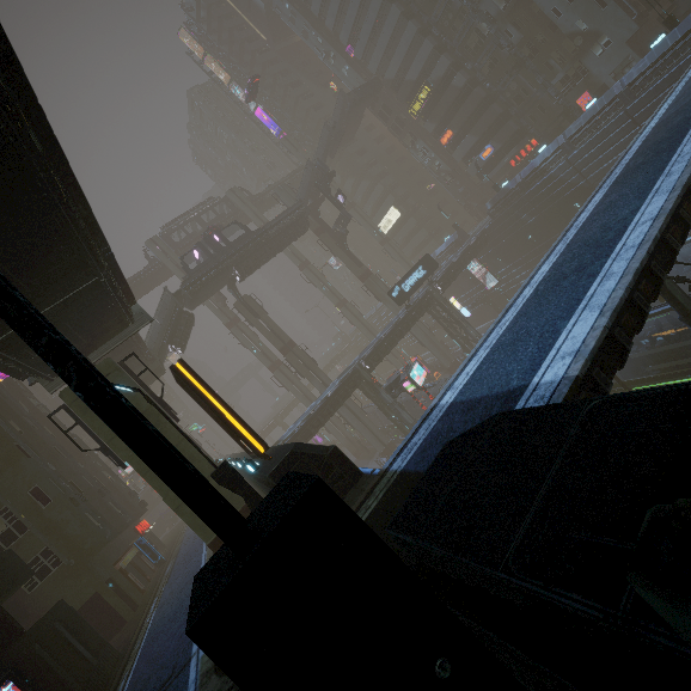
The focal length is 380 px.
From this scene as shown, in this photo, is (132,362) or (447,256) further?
(447,256)

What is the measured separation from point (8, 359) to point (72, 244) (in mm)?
5676

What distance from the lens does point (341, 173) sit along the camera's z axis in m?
77.1

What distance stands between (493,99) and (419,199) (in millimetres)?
25420

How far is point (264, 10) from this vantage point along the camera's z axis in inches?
2661

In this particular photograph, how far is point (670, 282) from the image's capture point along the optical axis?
14.7 metres

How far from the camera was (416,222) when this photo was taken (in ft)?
240

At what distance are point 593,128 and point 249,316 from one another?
134 feet

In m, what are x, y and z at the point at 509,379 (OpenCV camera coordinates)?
(3.60, 0.74, 8.40)

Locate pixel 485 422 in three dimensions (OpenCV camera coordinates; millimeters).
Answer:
(1129, 616, 3089)

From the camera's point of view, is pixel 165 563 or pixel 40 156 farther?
pixel 165 563

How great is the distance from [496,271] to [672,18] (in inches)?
1144

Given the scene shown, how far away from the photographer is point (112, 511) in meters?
28.0

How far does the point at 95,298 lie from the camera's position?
15.1 meters

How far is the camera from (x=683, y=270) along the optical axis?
2287 centimetres

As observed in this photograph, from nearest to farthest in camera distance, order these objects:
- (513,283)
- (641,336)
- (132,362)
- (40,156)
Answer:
(40,156)
(641,336)
(132,362)
(513,283)

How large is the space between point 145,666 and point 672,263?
20.2 metres

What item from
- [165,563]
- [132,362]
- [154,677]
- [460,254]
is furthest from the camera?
[460,254]

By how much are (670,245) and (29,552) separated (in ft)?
104

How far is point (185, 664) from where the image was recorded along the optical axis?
1017cm

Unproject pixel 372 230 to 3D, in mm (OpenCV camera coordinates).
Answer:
(4966, -21233, 69663)

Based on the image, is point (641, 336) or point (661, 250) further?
point (641, 336)

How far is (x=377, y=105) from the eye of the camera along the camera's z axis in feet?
199
